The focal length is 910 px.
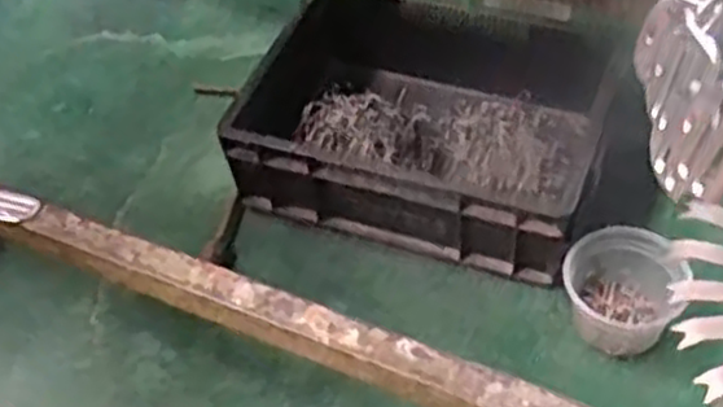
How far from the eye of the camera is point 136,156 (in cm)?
100.2

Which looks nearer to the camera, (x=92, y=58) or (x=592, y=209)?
(x=592, y=209)

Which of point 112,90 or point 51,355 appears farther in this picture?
point 112,90

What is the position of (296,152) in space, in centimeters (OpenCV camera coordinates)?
(-6.1, -4.8, 85.2)

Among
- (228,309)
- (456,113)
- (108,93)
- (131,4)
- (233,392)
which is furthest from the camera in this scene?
(131,4)

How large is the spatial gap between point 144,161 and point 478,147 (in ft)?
1.192

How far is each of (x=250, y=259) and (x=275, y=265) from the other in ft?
0.083

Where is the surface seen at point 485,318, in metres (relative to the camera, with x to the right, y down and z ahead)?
(0.113, 0.105, 0.838)

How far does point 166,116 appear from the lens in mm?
1047

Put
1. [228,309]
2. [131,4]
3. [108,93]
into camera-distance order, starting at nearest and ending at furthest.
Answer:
1. [228,309]
2. [108,93]
3. [131,4]

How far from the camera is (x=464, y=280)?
859mm

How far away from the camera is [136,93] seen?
107.7 centimetres

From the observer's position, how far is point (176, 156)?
3.296ft

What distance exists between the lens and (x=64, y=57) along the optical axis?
113.3 centimetres

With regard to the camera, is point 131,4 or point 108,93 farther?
point 131,4

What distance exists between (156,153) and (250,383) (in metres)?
0.321

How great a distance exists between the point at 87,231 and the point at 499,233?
14.02 inches

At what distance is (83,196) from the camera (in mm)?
965

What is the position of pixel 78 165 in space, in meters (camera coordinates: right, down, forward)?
(-0.309, -0.042, 0.995)

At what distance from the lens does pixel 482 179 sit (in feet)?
3.031

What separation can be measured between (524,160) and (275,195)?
0.256m

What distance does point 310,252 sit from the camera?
0.902 metres

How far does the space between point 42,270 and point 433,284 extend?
0.385 metres
